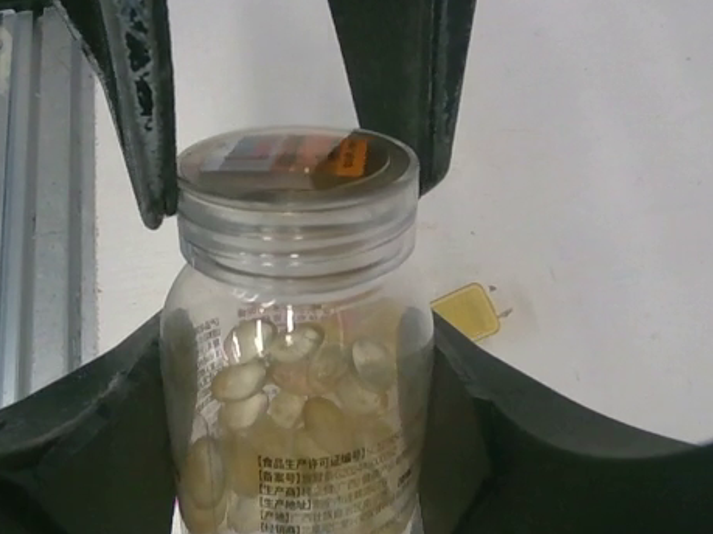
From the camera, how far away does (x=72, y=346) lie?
342mm

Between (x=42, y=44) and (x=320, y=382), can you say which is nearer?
(x=320, y=382)

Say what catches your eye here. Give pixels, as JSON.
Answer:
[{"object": "clear cap", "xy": [295, 185]}, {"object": "clear pill bottle", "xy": [295, 489]}]

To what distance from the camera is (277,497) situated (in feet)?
0.337

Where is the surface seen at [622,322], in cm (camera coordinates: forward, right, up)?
(35.1, 14.8, -3.1)

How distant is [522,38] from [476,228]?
0.478 ft

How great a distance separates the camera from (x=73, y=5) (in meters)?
0.100

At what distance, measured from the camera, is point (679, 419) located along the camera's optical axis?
1.098 ft

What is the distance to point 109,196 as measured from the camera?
1.217 feet

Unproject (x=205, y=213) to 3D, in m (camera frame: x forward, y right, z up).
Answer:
(0.088, -0.022, 0.008)

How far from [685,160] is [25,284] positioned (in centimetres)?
41.2

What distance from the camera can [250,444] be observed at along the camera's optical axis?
3.88 inches

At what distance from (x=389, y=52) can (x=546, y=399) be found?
6.0 cm

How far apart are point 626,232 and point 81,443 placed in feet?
1.171

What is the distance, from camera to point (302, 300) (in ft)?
0.297

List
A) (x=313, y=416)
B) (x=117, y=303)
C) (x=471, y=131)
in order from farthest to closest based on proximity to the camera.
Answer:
(x=471, y=131) > (x=117, y=303) > (x=313, y=416)

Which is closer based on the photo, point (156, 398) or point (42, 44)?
point (156, 398)

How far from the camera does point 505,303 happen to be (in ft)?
1.160
